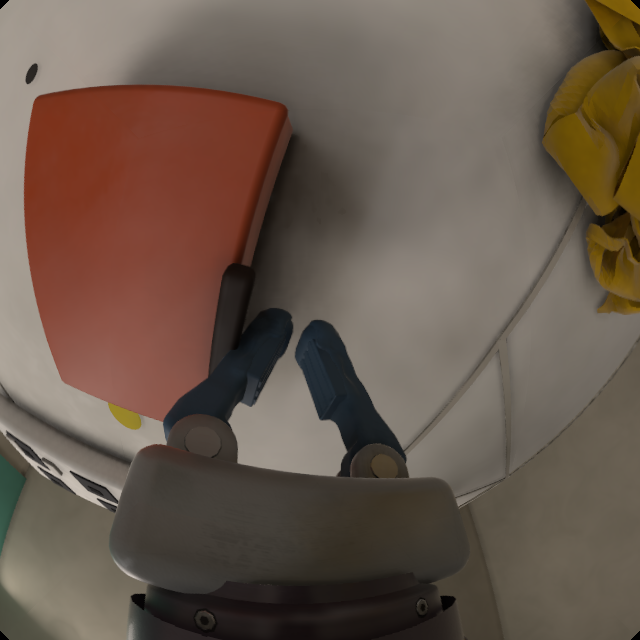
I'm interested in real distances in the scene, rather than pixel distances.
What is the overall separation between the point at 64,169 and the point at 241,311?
0.090 meters

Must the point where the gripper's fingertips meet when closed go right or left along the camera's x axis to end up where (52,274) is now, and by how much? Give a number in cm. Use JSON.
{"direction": "left", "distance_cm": 10.6}

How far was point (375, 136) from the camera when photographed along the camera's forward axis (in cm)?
10.9

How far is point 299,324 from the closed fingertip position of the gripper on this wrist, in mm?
45

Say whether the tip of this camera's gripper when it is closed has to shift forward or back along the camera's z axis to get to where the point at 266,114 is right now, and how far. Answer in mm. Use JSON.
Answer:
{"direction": "back", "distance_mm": 64}

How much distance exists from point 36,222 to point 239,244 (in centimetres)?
9.7

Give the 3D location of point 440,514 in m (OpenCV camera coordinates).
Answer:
(0.026, 0.043, 0.044)

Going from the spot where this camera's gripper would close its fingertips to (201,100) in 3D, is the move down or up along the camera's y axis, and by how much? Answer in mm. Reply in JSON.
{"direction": "up", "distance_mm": 68}

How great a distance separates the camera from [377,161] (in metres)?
0.116

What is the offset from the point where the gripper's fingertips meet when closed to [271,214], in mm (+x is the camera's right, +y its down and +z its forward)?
(-13, -60, 7)

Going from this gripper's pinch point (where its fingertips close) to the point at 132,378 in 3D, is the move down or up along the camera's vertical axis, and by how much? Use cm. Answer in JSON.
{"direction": "down", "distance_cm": 2.3}

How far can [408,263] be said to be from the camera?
0.148 m

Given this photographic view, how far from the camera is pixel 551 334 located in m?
0.191

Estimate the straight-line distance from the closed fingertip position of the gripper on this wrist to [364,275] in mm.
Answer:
57

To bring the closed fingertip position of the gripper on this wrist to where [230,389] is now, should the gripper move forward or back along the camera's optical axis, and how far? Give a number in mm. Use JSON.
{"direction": "back", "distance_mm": 47}

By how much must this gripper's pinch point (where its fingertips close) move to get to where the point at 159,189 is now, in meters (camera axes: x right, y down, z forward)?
(-0.038, -0.047, -0.056)

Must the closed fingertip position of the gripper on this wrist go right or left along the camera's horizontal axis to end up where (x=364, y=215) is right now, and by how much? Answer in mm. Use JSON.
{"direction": "right", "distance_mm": 35}

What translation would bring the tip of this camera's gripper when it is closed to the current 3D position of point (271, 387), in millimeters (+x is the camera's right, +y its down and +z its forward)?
(-25, 45, 76)

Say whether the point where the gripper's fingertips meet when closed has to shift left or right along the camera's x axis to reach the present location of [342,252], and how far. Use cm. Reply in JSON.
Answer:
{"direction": "right", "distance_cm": 2.4}

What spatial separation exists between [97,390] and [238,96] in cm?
16.1
